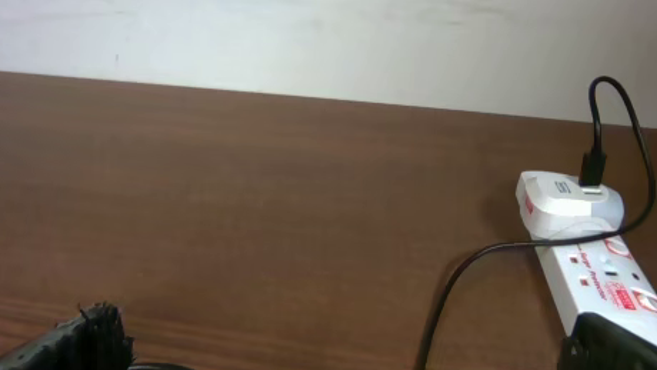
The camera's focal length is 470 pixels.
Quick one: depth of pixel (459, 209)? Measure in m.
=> I'd estimate 0.422 meters.
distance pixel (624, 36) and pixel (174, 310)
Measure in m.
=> It's about 0.570 meters.
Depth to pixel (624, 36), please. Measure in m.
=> 0.530 meters from the camera.
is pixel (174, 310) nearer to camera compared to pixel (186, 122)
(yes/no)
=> Yes
